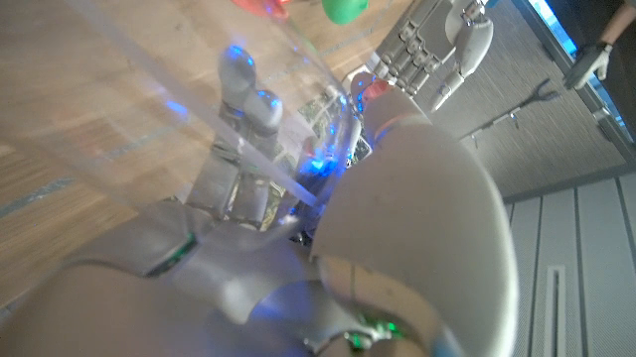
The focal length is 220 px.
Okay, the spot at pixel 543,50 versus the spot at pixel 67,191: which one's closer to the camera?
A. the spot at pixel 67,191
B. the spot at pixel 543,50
A
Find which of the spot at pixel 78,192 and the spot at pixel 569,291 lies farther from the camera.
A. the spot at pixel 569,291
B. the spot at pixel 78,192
A
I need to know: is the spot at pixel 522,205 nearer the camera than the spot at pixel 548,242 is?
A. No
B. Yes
A
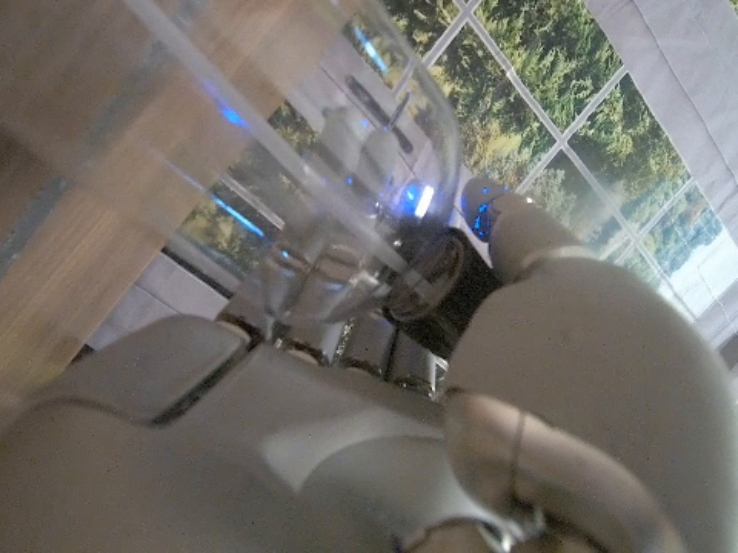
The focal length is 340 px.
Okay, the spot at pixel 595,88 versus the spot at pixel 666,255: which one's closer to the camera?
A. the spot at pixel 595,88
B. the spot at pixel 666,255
A
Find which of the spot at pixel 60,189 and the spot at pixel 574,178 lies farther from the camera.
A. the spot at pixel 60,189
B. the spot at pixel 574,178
B
